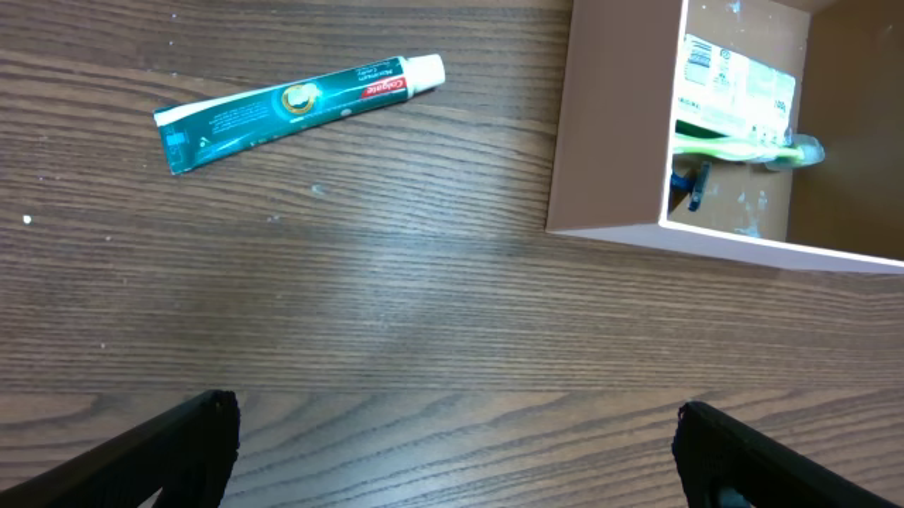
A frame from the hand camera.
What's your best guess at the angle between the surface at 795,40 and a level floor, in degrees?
about 1°

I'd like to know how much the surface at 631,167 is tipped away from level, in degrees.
about 90°

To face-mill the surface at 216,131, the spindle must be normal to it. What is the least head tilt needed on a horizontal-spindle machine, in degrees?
about 81°

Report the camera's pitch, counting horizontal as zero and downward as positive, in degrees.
about 76°

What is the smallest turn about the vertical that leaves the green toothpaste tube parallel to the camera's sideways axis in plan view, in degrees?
about 18°

